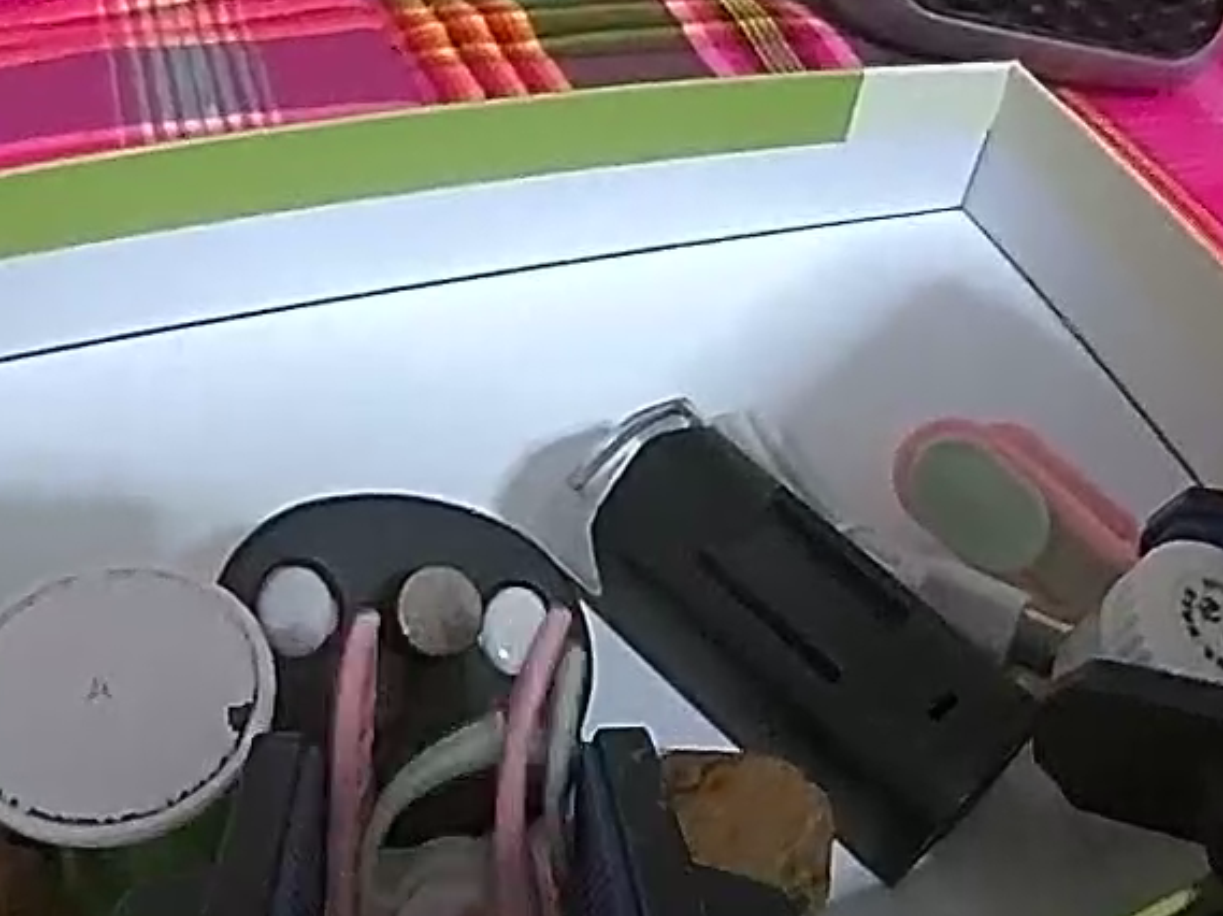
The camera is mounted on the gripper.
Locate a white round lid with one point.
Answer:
(112, 702)
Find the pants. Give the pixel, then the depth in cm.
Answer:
I can't find the pants in this picture.
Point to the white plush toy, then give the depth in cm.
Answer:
I can't tell, because I don't see any white plush toy.
